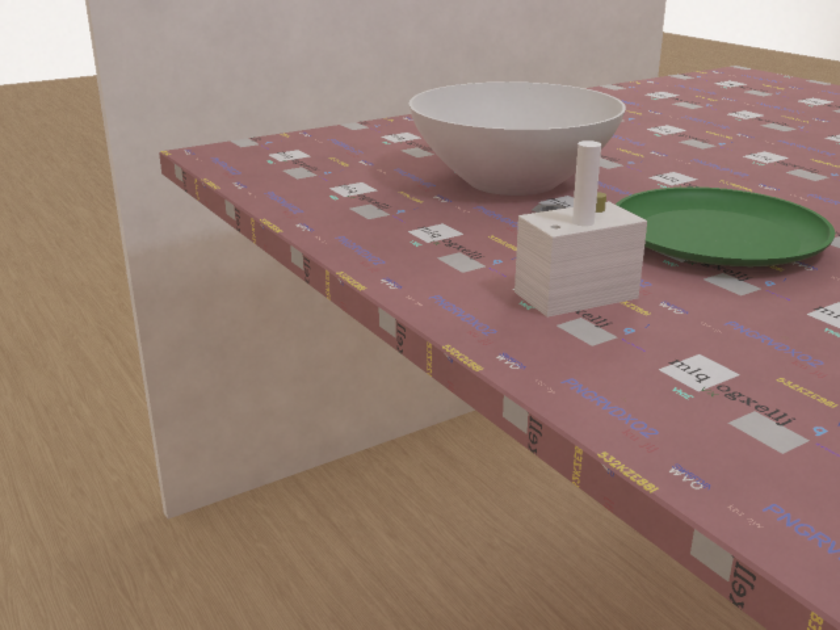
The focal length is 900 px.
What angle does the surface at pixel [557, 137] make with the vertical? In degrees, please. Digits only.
16
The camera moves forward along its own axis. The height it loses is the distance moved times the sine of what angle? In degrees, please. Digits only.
26
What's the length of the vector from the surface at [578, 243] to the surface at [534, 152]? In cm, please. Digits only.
22.1
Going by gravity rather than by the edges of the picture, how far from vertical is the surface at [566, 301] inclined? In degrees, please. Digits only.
0
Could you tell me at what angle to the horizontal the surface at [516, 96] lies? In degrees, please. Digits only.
68
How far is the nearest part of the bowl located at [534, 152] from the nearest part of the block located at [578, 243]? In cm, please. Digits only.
15.0
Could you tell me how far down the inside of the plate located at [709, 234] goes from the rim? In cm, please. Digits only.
1.5
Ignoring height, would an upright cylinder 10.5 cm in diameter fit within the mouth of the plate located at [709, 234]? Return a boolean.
true
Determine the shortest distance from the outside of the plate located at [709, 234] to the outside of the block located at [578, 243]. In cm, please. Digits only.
4.8
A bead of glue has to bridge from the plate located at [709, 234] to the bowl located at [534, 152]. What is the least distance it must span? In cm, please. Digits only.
5.9
